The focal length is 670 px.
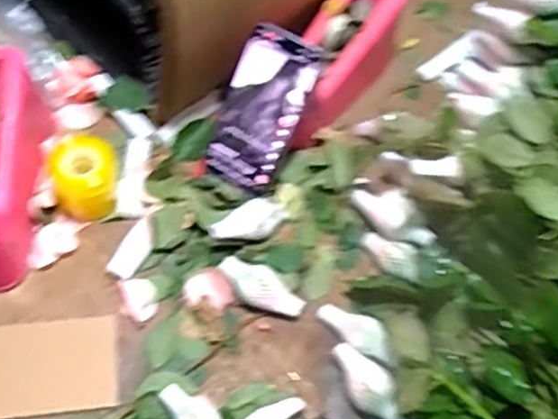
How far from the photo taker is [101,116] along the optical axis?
0.719 m

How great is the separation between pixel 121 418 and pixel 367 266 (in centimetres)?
26.0

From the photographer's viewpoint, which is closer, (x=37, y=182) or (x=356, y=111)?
(x=37, y=182)

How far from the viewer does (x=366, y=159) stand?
2.267ft

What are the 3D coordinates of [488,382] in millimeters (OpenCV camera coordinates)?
(172, 142, 565)

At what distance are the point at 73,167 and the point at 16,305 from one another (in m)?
0.135

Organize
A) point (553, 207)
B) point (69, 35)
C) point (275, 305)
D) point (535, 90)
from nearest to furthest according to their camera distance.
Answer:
point (553, 207) < point (275, 305) < point (535, 90) < point (69, 35)

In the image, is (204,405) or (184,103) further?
(184,103)

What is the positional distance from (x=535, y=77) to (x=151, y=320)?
0.441m

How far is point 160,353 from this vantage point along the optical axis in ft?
1.951

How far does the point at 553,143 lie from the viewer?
2.068ft

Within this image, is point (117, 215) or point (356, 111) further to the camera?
point (356, 111)

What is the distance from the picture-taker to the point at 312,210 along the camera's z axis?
0.675 m

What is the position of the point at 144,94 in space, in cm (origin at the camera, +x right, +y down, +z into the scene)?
(-14.3, -12.3, 70.8)

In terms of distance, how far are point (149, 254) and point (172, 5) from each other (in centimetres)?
23.2

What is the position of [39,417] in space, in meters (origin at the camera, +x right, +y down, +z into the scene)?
(-0.198, 0.171, 0.563)

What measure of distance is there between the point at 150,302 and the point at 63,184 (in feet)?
0.458

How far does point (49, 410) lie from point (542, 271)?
1.379 ft

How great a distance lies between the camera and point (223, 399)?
57.9cm

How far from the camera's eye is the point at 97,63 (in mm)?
717

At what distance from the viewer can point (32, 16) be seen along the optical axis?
774 mm

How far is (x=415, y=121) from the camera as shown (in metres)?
0.669

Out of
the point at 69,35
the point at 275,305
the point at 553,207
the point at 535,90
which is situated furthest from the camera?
the point at 69,35
